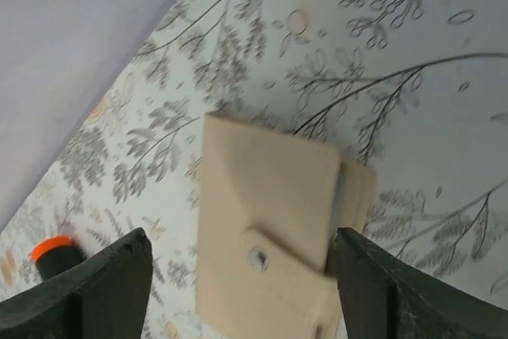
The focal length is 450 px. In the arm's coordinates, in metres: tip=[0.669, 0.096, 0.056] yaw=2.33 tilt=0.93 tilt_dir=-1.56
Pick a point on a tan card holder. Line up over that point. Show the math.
Tan card holder: at (285, 191)
Going straight down, the gripper lands at: (298, 213)
Offset right in the picture ≈ -0.006 m
Offset up in the picture ≈ 0.007 m
Picture right, in the arm's axes = (cos(yaw), sin(yaw)) = (cos(2.33), sin(2.33)) = (-0.688, 0.725)
Picture up, in the arm's axes = (-sin(yaw), cos(yaw)) = (-0.725, -0.688)
Move = offset right × picture right + offset up × picture up = -0.006 × (-0.688, 0.725) + 0.007 × (-0.725, -0.688) = (-0.001, -0.009) m
Goal = tip + move = (0.669, 0.096) + (-0.001, -0.009) = (0.668, 0.087) m
Length of the move = √((-0.001)² + (-0.009)²) = 0.009 m
Lined up to begin with (within 0.02 m)? 0.009 < 0.02, so yes
